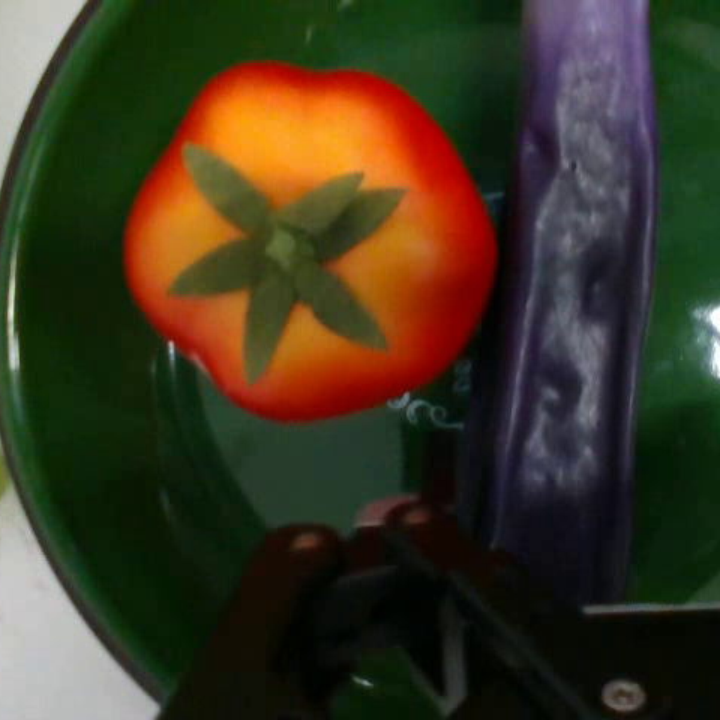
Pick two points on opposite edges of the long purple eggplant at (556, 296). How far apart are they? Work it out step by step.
Real size ≈ 3.1 cm
Edge pixels: (497, 291), (648, 304)
Apparent size = √((648 − 497)² + (304 − 291)²) = 152 px
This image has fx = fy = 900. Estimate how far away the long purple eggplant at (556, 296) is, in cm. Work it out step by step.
Distance = focal length × real size ÷ apparent size = 900 × 3.1 ÷ 152 = 18.4 cm
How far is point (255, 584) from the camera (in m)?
0.13
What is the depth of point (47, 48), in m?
0.23
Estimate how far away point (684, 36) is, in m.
0.21
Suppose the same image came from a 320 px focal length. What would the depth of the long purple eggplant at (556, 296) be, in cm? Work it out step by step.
Distance = focal length × real size ÷ apparent size = 320 × 3.1 ÷ 152 = 6.5 cm
